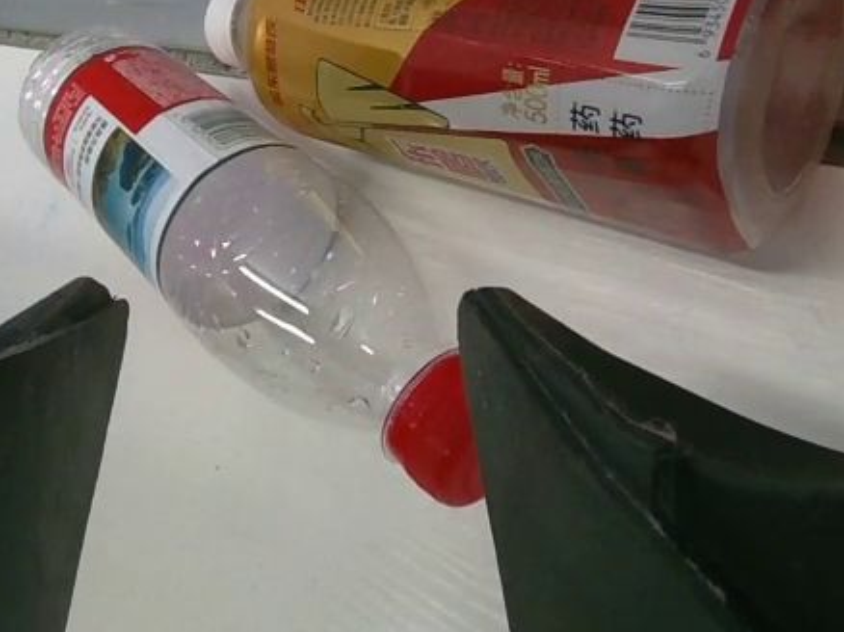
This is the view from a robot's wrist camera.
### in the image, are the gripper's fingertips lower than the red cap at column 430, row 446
No.

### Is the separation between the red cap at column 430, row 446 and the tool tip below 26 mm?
No.

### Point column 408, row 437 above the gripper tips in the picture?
No.

